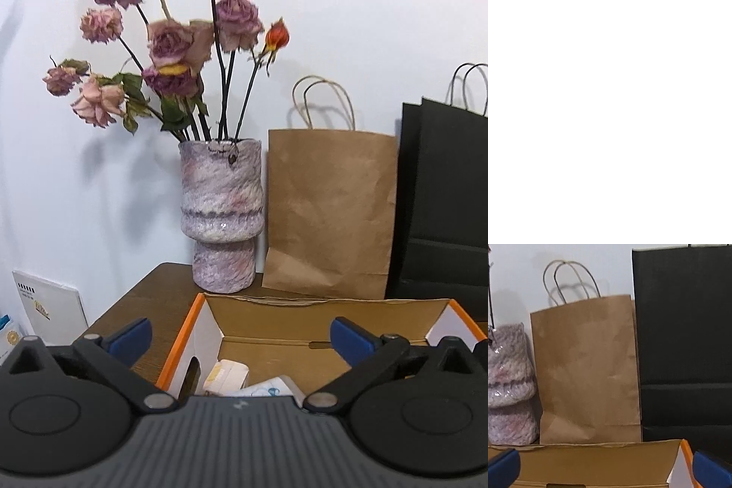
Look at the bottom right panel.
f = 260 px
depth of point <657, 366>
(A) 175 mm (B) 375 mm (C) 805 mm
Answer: (B) 375 mm
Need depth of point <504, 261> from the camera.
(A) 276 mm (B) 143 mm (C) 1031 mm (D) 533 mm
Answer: (D) 533 mm
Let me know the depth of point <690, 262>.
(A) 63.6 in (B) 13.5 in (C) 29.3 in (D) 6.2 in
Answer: (B) 13.5 in
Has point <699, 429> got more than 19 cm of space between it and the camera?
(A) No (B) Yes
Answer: (B) Yes
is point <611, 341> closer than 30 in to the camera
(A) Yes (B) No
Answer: (A) Yes
